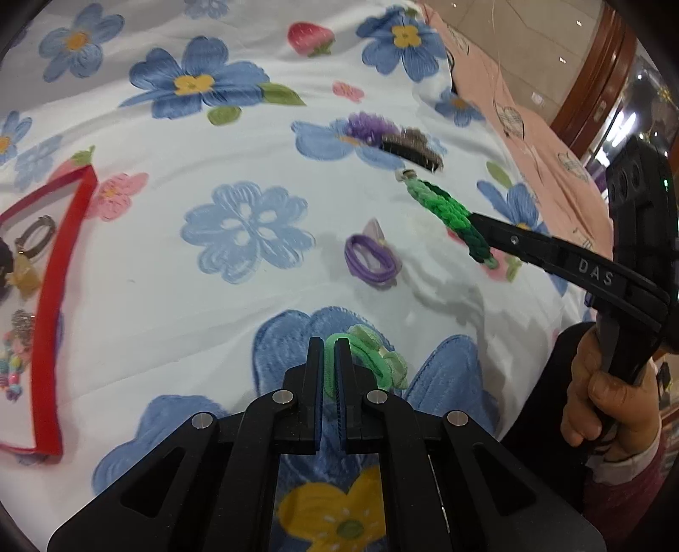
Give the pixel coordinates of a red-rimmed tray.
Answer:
(51,305)

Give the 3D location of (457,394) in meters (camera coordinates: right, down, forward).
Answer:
(0.085, 0.075, 0.145)

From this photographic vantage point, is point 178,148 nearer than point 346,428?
No

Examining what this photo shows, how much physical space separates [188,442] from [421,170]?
36.8 cm

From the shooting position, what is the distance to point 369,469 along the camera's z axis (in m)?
0.12

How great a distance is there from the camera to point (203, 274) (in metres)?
0.17

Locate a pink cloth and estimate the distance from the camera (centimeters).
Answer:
(530, 140), 69.0 centimeters

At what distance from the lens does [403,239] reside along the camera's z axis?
9.18 inches

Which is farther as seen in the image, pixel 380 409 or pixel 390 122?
pixel 390 122

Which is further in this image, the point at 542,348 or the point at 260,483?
the point at 542,348

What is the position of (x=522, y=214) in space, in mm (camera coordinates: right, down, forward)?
(393, -132, 410)

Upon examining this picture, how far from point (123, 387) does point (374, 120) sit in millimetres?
421

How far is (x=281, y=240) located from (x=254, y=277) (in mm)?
40

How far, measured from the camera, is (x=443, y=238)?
24.2cm

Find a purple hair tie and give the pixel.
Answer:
(371, 259)

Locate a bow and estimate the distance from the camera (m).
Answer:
(373,361), 0.137 m

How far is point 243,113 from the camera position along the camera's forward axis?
1.024 feet

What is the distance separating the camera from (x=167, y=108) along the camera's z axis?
0.28 meters

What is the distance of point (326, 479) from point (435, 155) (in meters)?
0.39

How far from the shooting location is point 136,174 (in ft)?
0.69

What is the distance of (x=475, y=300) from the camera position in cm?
20.8
